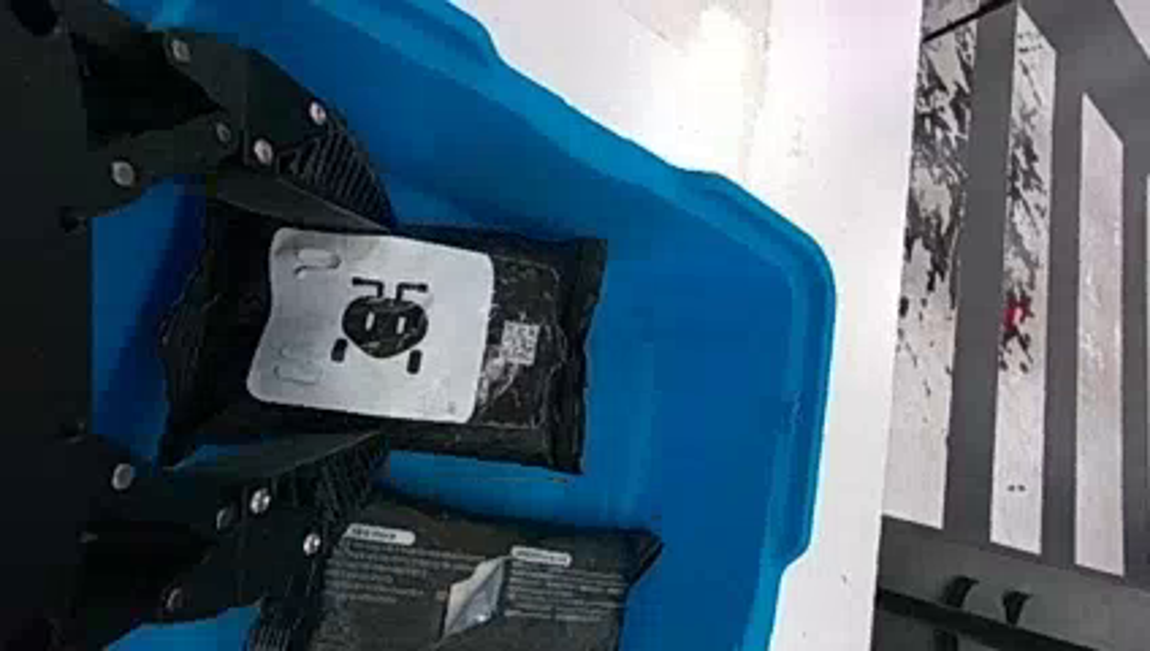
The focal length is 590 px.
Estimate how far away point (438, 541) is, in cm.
18.1
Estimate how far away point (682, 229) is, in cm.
21.7
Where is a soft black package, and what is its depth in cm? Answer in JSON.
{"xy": [408, 334], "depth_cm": 17.4}
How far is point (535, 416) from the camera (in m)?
0.200
